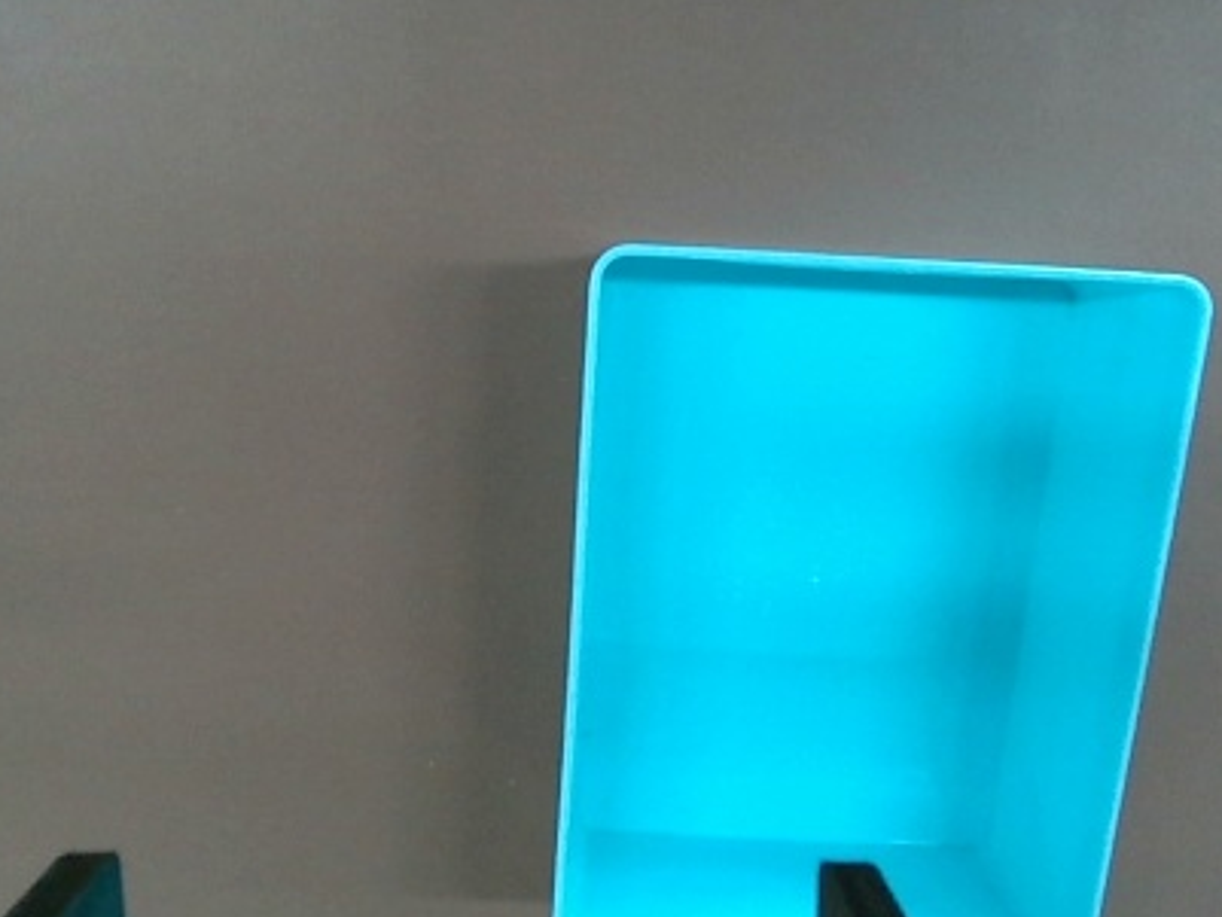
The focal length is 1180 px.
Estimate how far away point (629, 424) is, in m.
0.565
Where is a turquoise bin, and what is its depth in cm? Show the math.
Position in the image: (879, 485)
Edges: (574, 604), (1149, 638)
Size in the image = √((1149 − 574)² + (638 − 604)²) = 576 px
Actual size ≈ 25.7 cm
Distance = focal length × actual size / size in the image = 1180 × 25.7 / 576 = 52.6 cm
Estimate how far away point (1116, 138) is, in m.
0.533
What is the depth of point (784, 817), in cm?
61.0
